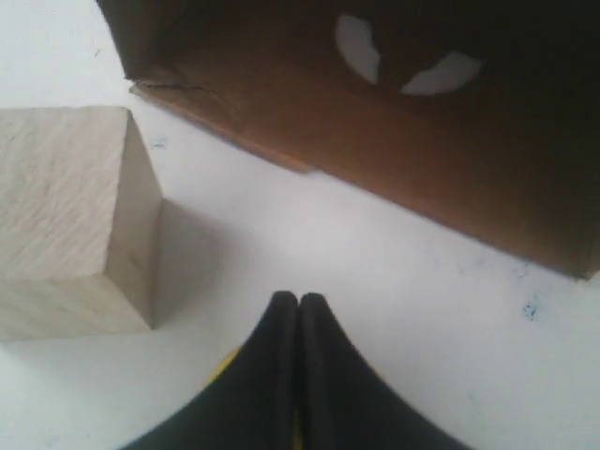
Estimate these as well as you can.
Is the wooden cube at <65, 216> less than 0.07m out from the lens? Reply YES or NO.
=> NO
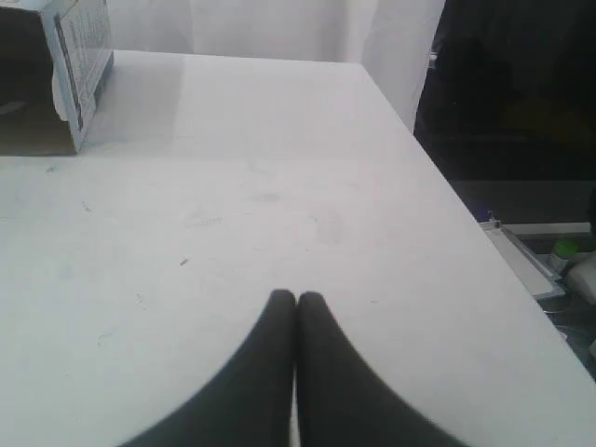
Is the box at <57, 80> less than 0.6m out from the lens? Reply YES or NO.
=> YES
